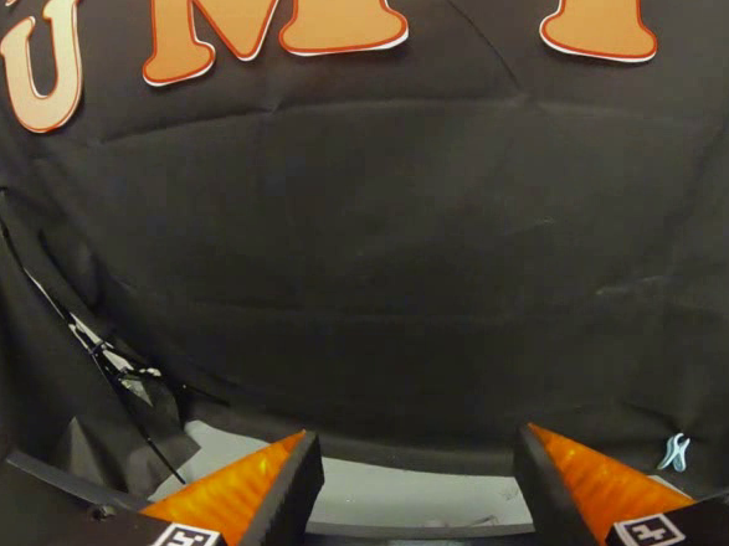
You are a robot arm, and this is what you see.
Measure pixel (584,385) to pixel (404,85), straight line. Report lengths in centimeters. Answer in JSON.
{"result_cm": 68.0}
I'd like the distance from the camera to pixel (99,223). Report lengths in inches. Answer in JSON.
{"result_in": 27.0}
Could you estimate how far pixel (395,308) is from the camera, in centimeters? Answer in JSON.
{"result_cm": 64.7}
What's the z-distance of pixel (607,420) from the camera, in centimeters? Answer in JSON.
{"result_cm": 73.3}
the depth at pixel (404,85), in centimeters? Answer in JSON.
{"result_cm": 43.2}
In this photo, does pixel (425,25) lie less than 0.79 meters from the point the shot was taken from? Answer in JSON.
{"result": true}
